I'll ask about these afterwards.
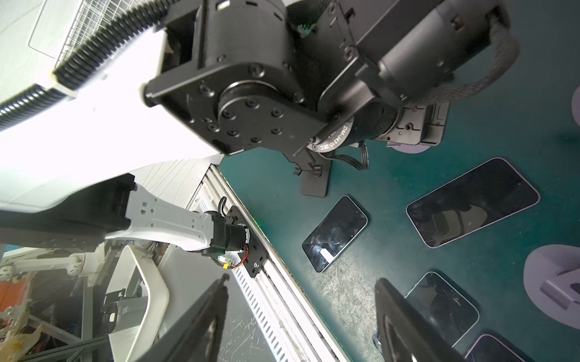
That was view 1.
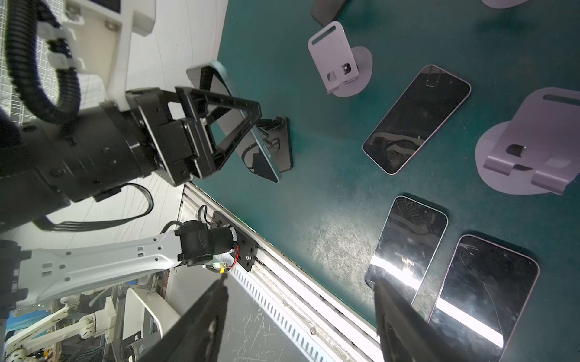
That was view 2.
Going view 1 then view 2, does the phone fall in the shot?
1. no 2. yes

1.

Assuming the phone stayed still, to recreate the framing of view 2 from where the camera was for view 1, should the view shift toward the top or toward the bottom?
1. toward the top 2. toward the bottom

2.

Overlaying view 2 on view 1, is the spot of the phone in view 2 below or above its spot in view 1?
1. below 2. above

2.

